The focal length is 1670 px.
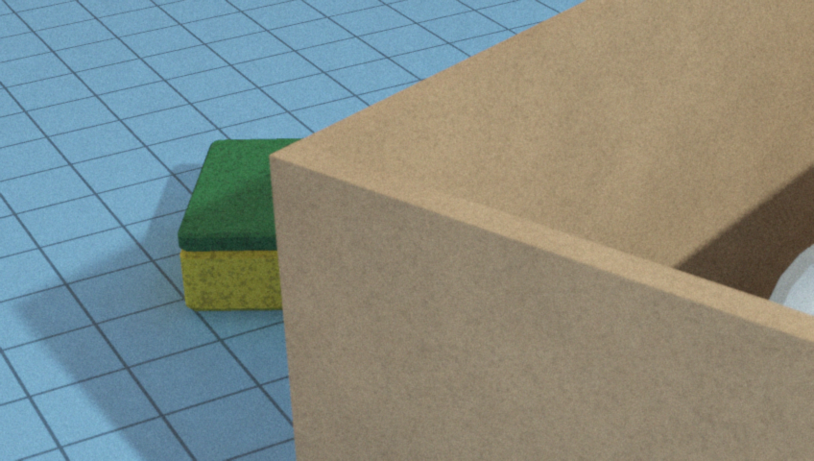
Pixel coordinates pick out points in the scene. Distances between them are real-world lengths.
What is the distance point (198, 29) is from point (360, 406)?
421 mm

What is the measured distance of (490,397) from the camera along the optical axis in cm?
29.1

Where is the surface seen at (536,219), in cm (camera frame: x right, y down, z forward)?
(2.9, -0.2, 36.9)

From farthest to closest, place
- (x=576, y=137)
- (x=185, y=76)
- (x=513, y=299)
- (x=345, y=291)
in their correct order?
(x=185, y=76), (x=576, y=137), (x=345, y=291), (x=513, y=299)

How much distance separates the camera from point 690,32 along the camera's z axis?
0.399 metres

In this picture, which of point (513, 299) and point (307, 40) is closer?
point (513, 299)

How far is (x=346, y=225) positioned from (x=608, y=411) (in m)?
0.060

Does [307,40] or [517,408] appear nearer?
[517,408]

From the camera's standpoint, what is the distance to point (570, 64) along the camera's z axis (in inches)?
14.29

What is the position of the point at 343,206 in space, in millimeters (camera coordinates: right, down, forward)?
(-11, -4, 298)

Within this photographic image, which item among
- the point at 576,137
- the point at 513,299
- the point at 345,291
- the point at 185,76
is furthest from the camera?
the point at 185,76

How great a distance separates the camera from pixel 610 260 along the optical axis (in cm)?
26.5

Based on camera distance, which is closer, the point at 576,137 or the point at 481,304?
the point at 481,304

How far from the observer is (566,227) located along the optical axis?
1.247ft

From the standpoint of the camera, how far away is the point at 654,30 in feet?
1.266

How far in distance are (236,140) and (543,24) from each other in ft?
0.659

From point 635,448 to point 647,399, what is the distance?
11 millimetres

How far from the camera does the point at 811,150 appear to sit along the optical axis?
469 millimetres

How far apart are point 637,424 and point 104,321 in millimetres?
258

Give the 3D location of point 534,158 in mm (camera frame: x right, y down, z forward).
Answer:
(28, -16, 362)

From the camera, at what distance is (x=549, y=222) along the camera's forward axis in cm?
37.4

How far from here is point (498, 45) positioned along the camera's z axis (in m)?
0.350
